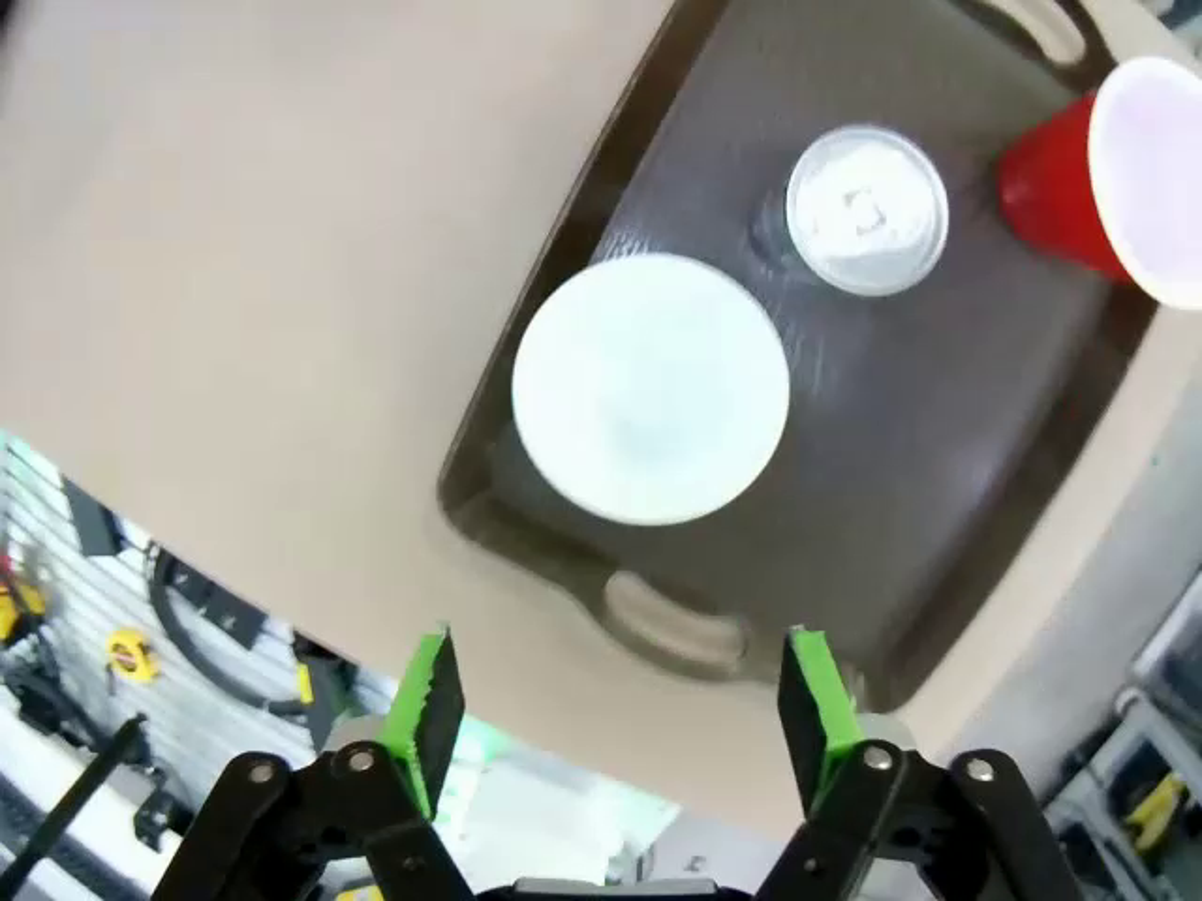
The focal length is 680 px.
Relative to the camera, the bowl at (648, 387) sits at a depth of 27.8 cm.
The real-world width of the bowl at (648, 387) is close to 11.5 cm.
